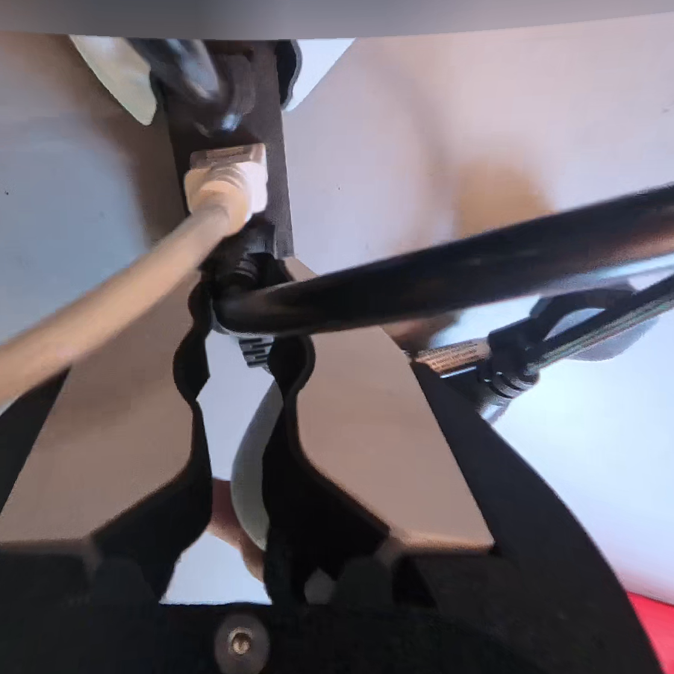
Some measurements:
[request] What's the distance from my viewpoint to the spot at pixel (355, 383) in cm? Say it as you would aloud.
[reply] Nine centimetres
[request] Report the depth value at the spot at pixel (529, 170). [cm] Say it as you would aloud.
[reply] Twenty-one centimetres
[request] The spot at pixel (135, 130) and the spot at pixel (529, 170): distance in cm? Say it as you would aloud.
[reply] Sixteen centimetres
